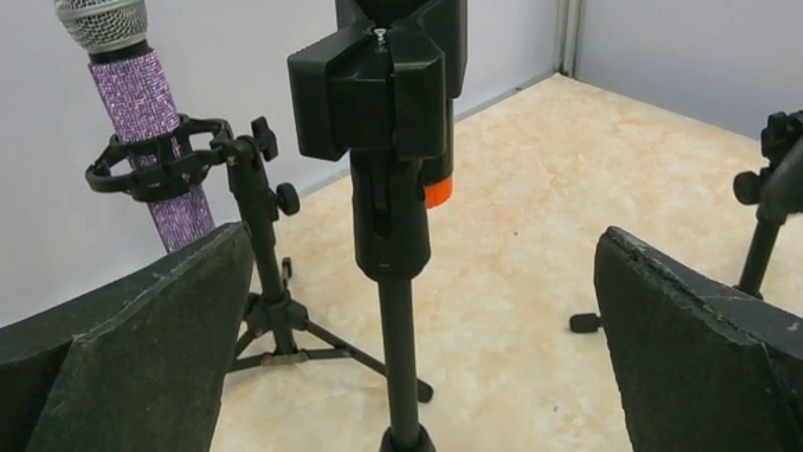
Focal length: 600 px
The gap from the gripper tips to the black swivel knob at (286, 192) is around 25 cm.
